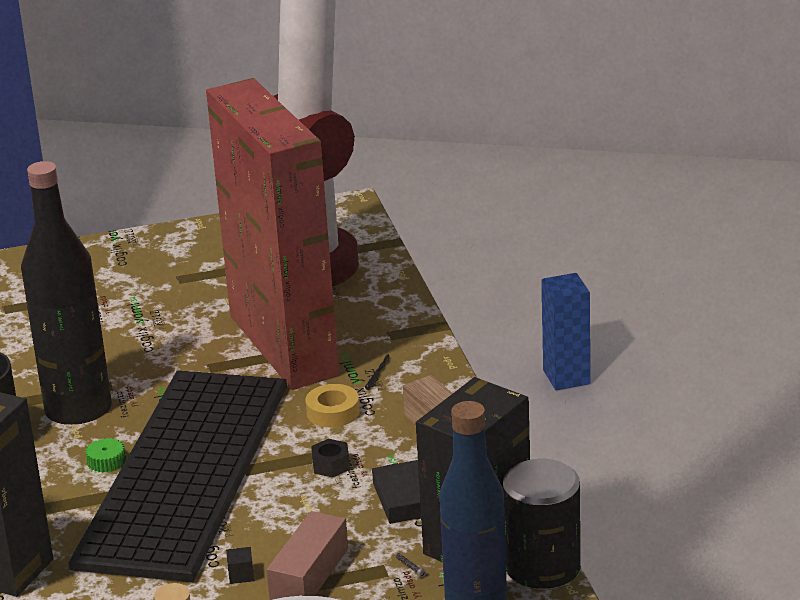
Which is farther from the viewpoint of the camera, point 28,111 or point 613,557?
point 28,111

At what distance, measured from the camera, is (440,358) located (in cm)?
246.4

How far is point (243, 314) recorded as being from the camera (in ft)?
8.255

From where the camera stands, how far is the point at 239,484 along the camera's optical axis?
2264mm

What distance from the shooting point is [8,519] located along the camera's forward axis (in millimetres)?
2083

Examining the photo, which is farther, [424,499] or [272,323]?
[272,323]

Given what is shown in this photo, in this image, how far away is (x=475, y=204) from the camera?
459.7cm

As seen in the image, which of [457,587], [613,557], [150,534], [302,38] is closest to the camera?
[457,587]

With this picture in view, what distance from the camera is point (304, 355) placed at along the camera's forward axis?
240.7 centimetres

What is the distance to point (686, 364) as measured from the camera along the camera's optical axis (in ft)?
13.157

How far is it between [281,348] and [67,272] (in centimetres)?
26.7

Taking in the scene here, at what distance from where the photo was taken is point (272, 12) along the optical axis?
15.723ft

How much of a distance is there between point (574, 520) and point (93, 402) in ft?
1.991

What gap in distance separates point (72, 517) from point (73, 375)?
0.187 metres

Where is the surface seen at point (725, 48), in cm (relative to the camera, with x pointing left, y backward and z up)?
(-69.6, -459.1, 53.8)

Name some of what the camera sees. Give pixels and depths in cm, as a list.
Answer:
- cube [240,565]: 211.4 cm
- keyboard [180,477]: 225.7 cm

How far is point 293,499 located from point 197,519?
4.29 inches

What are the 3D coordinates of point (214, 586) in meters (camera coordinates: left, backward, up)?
(0.183, -2.122, -0.283)
